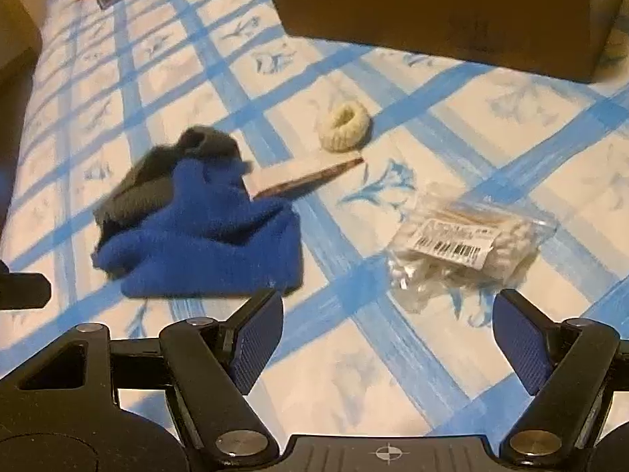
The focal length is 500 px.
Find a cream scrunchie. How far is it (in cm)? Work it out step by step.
Pixel: (344, 129)
Edges: (319, 140), (369, 115)
Apparent span = √((369 - 319)² + (140 - 115)²) = 56 px
True span ≈ 4.3 cm
Distance from the camera = focal length · true span / apparent span = 500 · 4.3 / 56 = 38.4 cm
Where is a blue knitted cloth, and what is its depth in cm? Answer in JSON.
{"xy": [209, 245], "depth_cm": 32.5}
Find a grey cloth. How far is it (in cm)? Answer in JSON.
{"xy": [169, 171], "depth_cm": 35.4}
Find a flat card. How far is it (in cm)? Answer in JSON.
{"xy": [303, 178], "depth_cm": 36.6}
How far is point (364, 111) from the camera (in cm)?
39.4
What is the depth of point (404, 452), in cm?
5.6
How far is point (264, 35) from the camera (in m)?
0.562
